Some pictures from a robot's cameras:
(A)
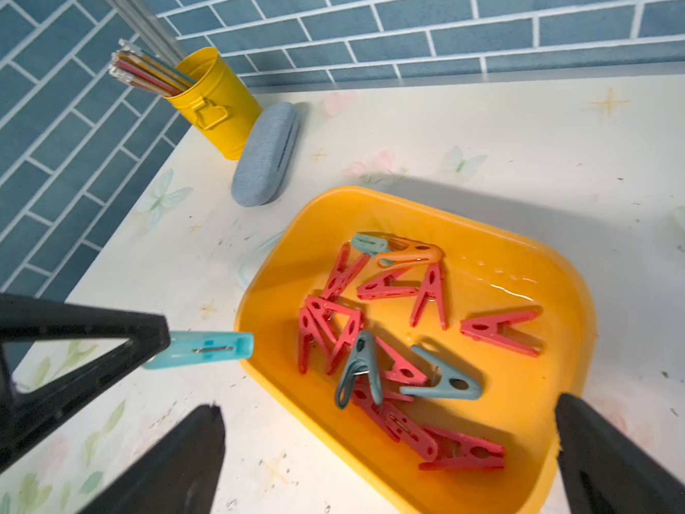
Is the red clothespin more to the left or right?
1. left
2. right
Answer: 2
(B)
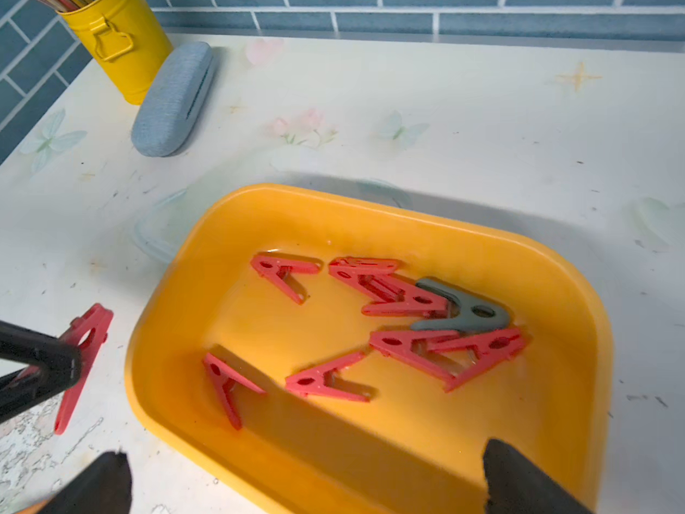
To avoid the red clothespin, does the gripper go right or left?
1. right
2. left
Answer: 1
